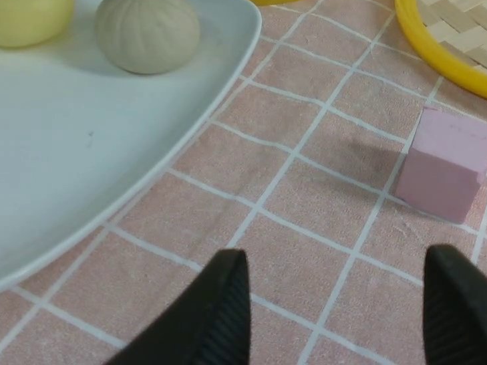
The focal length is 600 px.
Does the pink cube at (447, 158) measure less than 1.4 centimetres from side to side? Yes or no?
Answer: No
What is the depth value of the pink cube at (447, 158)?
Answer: 266 millimetres
